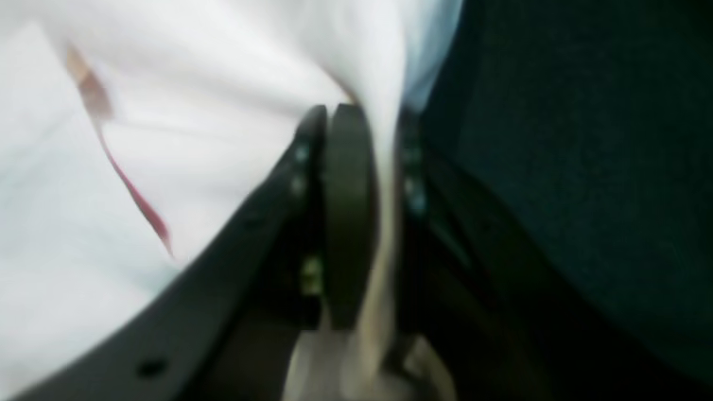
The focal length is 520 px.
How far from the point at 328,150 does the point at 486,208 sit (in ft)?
0.109

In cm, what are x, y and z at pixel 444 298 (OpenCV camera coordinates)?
(1.5, 1.6, 8.5)

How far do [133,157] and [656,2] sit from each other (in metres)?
0.151

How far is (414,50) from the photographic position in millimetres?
116

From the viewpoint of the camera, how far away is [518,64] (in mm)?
145

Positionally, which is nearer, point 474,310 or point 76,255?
point 474,310

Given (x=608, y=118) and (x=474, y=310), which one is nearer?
(x=474, y=310)

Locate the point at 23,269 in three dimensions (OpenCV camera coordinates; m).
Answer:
(-0.091, 0.019, 0.144)

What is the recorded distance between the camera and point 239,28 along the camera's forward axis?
0.457 feet

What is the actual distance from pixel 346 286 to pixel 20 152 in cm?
10.4

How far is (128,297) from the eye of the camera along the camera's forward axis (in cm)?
13.8

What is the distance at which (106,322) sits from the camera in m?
0.138

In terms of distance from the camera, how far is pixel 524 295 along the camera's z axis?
6.8cm

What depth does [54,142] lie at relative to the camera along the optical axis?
0.468 ft

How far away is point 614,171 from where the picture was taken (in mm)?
139

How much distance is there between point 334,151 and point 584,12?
3.66 inches

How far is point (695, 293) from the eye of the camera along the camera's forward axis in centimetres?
13.4

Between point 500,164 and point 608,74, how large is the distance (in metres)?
0.039

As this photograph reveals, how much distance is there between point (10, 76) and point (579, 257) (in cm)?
16.6

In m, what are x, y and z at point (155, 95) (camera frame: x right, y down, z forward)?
(-0.056, -0.030, 0.146)
